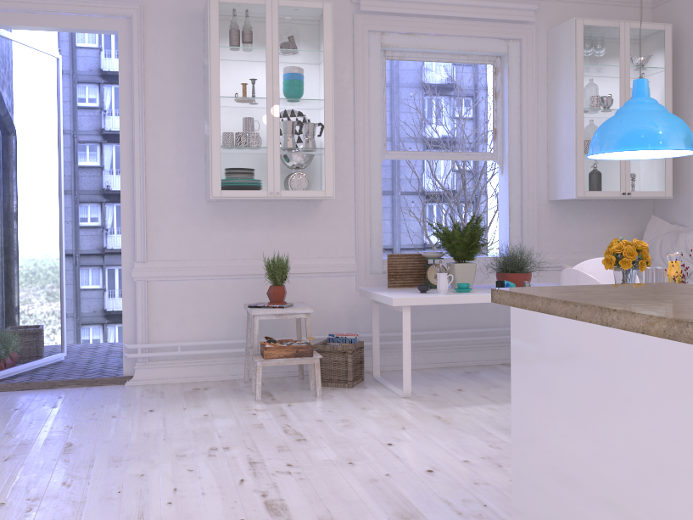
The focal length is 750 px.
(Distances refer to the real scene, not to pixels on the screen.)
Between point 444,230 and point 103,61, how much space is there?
497 centimetres

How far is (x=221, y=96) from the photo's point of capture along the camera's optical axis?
4.79 m

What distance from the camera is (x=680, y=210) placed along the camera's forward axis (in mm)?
5774

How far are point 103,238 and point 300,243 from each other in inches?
145

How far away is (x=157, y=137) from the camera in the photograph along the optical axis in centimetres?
509

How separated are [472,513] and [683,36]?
446cm

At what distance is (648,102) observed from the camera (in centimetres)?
394

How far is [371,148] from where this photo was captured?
5.51m

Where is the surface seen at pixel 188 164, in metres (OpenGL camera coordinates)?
(-1.08, 0.66, -5.15)

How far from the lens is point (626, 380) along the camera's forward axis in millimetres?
1703

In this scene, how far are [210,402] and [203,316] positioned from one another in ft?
2.77

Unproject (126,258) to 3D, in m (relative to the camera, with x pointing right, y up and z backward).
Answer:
(-1.50, 0.01, -5.11)

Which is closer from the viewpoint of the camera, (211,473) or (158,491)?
(158,491)

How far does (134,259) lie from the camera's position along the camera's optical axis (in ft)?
16.8

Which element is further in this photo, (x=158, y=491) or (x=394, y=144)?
(x=394, y=144)

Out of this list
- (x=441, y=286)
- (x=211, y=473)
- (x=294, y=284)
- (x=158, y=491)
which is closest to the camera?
(x=158, y=491)

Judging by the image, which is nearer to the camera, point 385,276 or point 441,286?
point 441,286

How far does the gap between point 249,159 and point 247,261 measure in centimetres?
78

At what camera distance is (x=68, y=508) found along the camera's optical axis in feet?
9.27

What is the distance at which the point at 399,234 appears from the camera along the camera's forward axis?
9.07 m

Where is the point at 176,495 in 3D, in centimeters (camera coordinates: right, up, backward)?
(-66, -92, -295)

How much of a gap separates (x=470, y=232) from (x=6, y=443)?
9.90 ft

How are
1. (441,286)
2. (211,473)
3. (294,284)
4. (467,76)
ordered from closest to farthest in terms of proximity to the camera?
1. (211,473)
2. (441,286)
3. (294,284)
4. (467,76)
